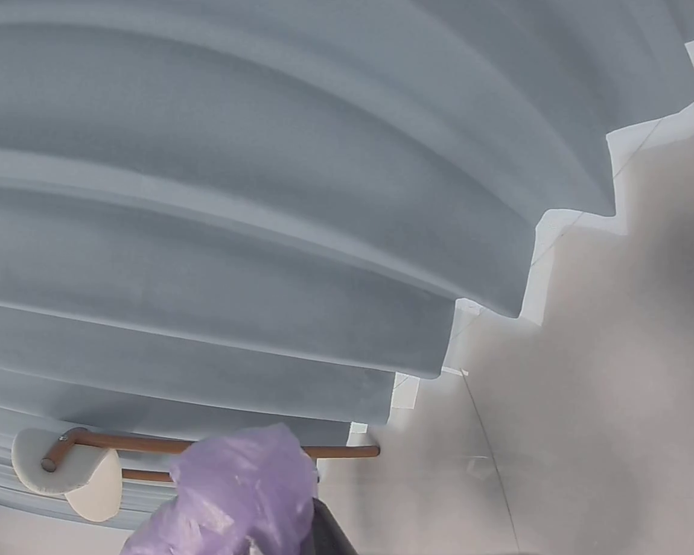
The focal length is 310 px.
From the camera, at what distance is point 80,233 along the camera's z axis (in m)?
0.302

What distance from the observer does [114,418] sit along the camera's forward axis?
0.494 m

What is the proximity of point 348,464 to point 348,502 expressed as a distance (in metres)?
0.113

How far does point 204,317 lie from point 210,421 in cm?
32.9

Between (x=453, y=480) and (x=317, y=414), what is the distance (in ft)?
0.976

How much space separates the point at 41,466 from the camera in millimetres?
274

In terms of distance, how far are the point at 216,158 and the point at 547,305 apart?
49.4 centimetres

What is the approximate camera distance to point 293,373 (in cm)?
55.9

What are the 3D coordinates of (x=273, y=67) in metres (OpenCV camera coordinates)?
(-0.064, -0.210, 0.283)

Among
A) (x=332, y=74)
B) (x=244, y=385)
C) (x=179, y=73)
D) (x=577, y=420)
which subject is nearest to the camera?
(x=179, y=73)

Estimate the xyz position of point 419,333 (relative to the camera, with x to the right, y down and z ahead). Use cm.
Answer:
(12.4, 9.1, 52.6)

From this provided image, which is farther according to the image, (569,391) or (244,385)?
(244,385)

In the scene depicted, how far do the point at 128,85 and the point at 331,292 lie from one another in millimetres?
348

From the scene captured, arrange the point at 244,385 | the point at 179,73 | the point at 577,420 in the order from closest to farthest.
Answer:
the point at 179,73, the point at 577,420, the point at 244,385

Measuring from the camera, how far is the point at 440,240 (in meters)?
0.395

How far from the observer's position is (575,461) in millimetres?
331

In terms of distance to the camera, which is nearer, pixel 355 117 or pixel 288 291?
pixel 355 117

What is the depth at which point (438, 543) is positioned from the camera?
46.3 cm

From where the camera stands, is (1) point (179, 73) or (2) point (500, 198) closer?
(1) point (179, 73)

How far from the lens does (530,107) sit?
0.945 feet

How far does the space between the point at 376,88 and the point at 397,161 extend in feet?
0.270

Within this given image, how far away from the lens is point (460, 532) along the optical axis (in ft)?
1.425

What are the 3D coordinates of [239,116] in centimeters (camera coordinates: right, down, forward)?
(-9.5, -15.6, 27.7)
